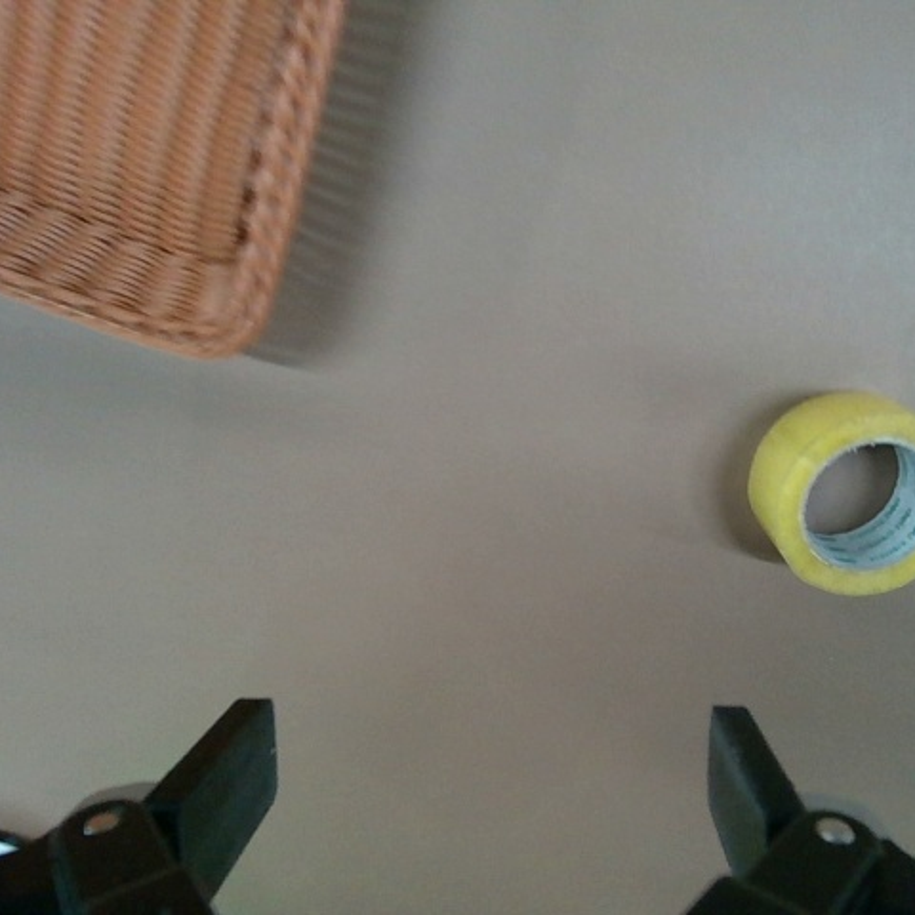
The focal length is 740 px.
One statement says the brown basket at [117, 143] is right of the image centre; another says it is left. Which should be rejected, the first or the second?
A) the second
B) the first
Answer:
B
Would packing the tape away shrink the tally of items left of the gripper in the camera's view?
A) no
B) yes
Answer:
A
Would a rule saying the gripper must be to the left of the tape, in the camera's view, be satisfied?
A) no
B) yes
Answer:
B
